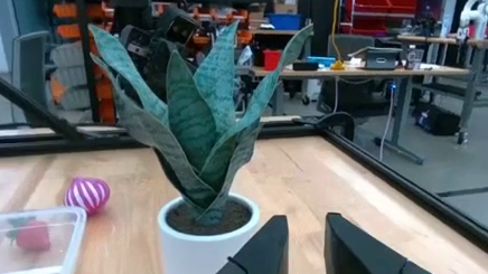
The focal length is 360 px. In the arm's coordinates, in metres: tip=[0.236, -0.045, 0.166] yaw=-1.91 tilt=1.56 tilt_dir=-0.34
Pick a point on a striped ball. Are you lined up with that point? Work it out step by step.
Striped ball: at (87, 191)
Going straight down, the gripper lands: below the image
Offset right in the image: about -0.241 m
Offset up in the image: about 0.319 m
Image right, in the arm's axes = (cos(yaw), sin(yaw)) = (cos(-1.91), sin(-1.91)) = (-0.333, -0.943)
Image up, in the arm's axes = (-sin(yaw), cos(yaw)) = (0.943, -0.333)
Move = offset right * image right + offset up * image up = -0.241 * (-0.333, -0.943) + 0.319 * (0.943, -0.333) = (0.381, 0.121) m
Goal = tip + move = (0.236, -0.045) + (0.381, 0.121) = (0.617, 0.076) m
Distance to move = sqrt(0.381^2 + 0.121^2) = 0.400 m
Lined up (within 0.02 m)? 0.400 >= 0.02, so no
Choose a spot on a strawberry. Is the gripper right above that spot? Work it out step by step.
Strawberry: at (30, 233)
Going straight down, the gripper lands: below the image
Offset right in the image: about -0.267 m
Offset up in the image: about 0.240 m
Image right, in the arm's axes = (cos(yaw), sin(yaw)) = (cos(-1.91), sin(-1.91)) = (-0.333, -0.943)
Image up, in the arm's axes = (-sin(yaw), cos(yaw)) = (0.943, -0.333)
Move = offset right * image right + offset up * image up = -0.267 * (-0.333, -0.943) + 0.240 * (0.943, -0.333) = (0.315, 0.172) m
Goal = tip + move = (0.236, -0.045) + (0.315, 0.172) = (0.551, 0.127) m
Distance to move = sqrt(0.315^2 + 0.172^2) = 0.359 m
Lined up (within 0.02 m)? 0.359 >= 0.02, so no
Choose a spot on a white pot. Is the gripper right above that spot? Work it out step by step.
White pot: at (195, 254)
Going straight down, the gripper lands: below the image
Offset right in the image: about -0.072 m
Offset up in the image: about 0.163 m
Image right, in the arm's axes = (cos(yaw), sin(yaw)) = (cos(-1.91), sin(-1.91)) = (-0.333, -0.943)
Image up, in the arm's axes = (-sin(yaw), cos(yaw)) = (0.943, -0.333)
Move = offset right * image right + offset up * image up = -0.072 * (-0.333, -0.943) + 0.163 * (0.943, -0.333) = (0.178, 0.014) m
Goal = tip + move = (0.236, -0.045) + (0.178, 0.014) = (0.414, -0.031) m
Distance to move = sqrt(0.178^2 + 0.014^2) = 0.179 m
Lined up (within 0.02 m)? 0.179 >= 0.02, so no
